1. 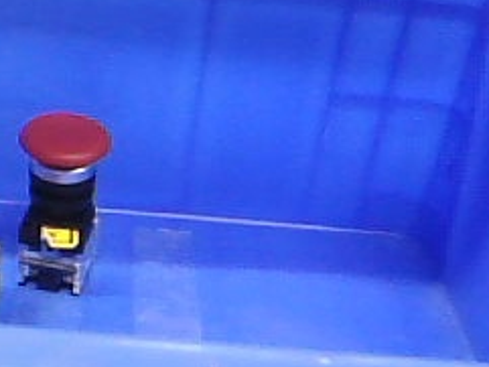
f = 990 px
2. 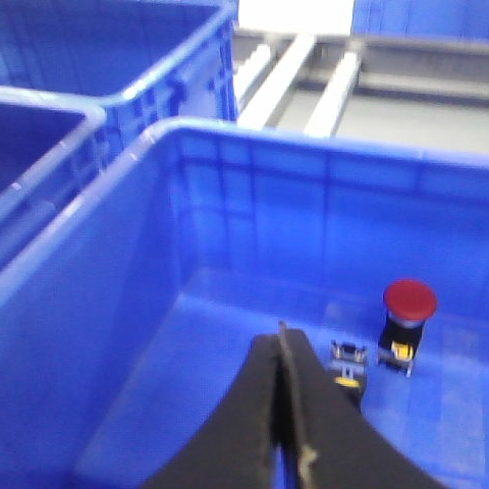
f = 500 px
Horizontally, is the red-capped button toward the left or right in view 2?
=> right
